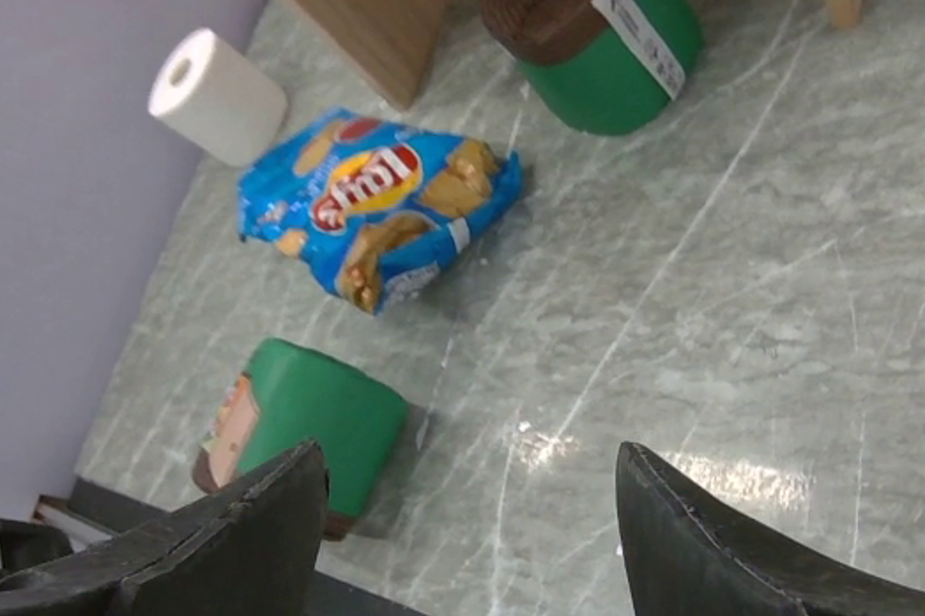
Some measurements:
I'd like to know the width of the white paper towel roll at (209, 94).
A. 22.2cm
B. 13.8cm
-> B.
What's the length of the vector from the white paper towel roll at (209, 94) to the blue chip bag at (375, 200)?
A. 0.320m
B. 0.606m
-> A.
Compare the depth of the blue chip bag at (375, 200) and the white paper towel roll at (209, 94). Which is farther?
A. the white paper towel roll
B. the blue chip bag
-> A.
